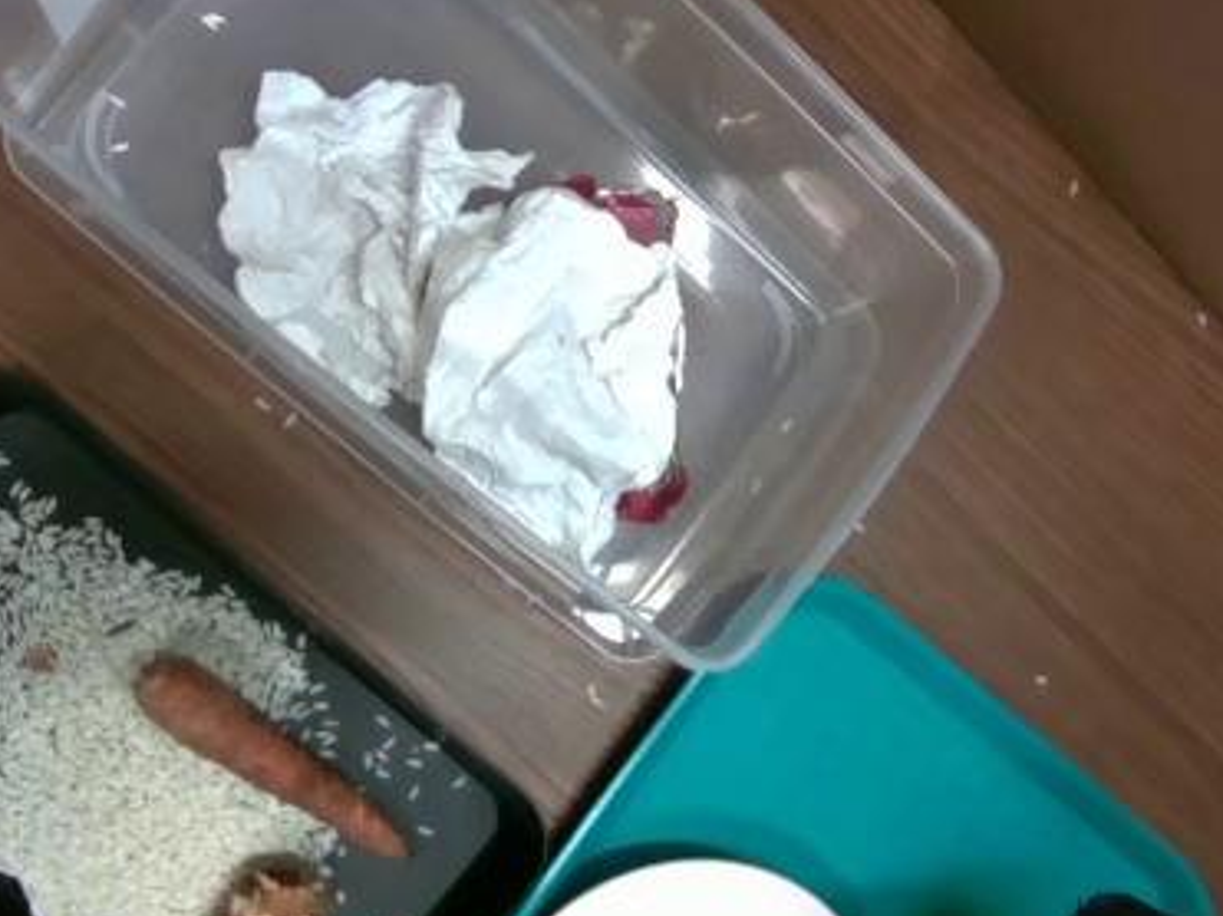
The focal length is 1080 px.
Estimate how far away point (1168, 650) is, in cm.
52.1
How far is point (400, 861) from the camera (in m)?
0.425
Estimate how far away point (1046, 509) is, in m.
0.502
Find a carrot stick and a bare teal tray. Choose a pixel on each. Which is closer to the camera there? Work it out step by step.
Carrot stick: pixel (196, 706), depth: about 38.4 cm
Bare teal tray: pixel (832, 766), depth: about 47.4 cm
Depths: 38.4 < 47.4
Answer: carrot stick
